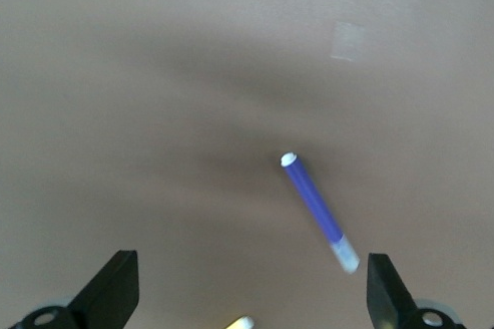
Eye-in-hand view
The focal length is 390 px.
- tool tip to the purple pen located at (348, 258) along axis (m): 0.207
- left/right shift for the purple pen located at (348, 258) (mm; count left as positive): -78
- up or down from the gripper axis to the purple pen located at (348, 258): down
